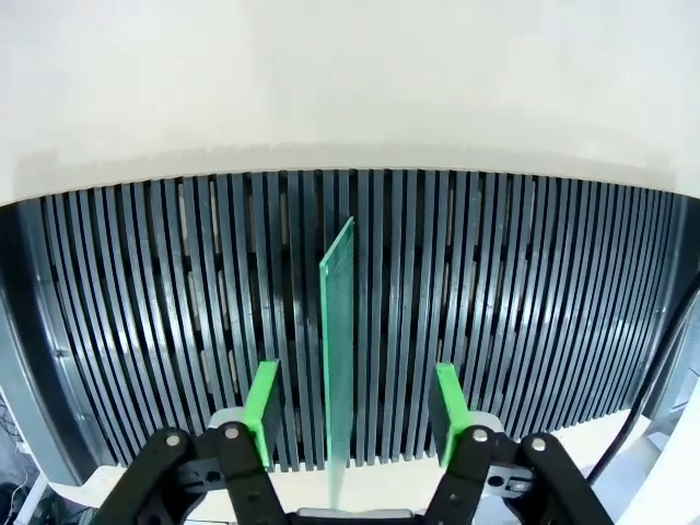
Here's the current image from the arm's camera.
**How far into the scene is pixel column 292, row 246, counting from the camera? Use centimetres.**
about 18.1 centimetres

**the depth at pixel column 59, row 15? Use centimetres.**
about 13.9 centimetres

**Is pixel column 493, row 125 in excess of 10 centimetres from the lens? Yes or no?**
yes

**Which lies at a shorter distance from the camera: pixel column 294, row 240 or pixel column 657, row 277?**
pixel column 294, row 240

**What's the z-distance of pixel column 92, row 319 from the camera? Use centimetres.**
about 17.6 centimetres

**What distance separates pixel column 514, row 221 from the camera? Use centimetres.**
about 19.0 centimetres

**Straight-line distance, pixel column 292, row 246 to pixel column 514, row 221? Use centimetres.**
about 11.4 centimetres

